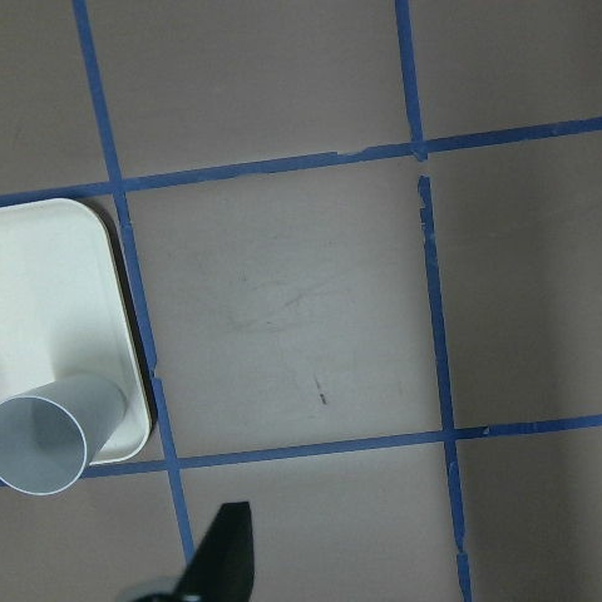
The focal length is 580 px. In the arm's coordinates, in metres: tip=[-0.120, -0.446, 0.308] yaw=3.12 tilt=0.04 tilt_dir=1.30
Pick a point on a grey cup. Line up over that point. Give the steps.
Grey cup: pixel (44, 433)
Spot straight below the gripper: (402, 314)
Gap right in the picture ≈ -0.290 m
Gap up in the picture ≈ -0.088 m
Picture right, in the arm's axes = (cos(yaw), sin(yaw)) = (cos(3.12), sin(3.12)) = (-1.000, 0.022)
Picture up, in the arm's axes = (-sin(yaw), cos(yaw)) = (-0.022, -1.000)
Move = gap right × picture right + gap up × picture up = -0.290 × (-1.000, 0.022) + (-0.088) × (-0.022, -1.000) = (0.292, 0.082) m
Target = tip + move = (-0.120, -0.446) + (0.292, 0.082) = (0.172, -0.364) m
Length of the move = √(0.292² + 0.082²) = 0.303 m
Lined up before moving (within 0.02 m)? 0.303 ≥ 0.02, so no
